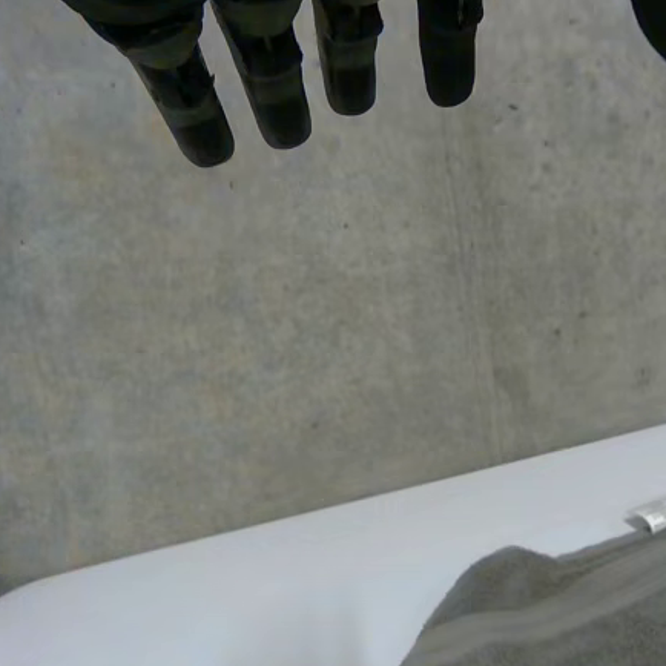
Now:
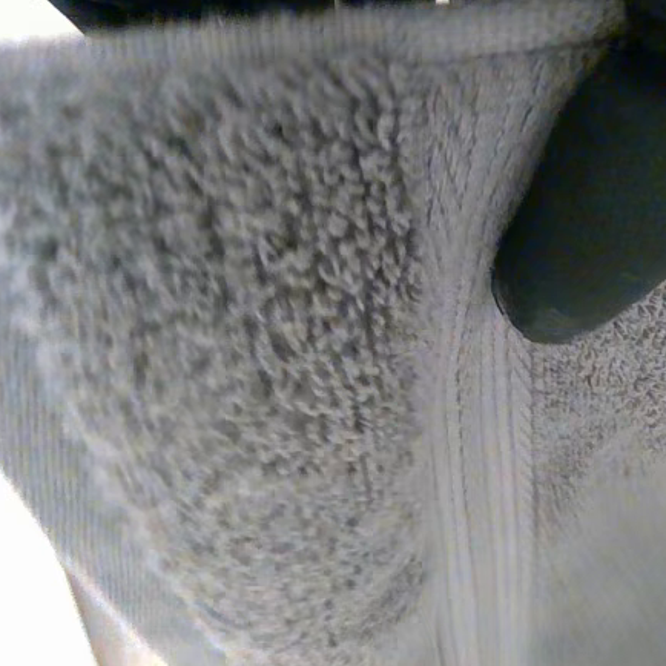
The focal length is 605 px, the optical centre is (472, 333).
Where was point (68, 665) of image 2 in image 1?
out of view
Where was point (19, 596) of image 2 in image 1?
out of view
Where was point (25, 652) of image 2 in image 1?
out of view
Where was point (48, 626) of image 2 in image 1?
out of view
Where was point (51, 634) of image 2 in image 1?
out of view
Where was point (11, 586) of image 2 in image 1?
out of view
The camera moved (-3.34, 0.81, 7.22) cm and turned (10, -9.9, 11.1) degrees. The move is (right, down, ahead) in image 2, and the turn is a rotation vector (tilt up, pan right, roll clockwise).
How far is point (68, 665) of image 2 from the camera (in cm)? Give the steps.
Match in image 1: out of view, so can't triangulate
Depth ≈ 52.1 cm
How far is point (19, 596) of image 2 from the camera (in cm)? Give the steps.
Match in image 1: out of view, so can't triangulate
Depth ≈ 49.5 cm
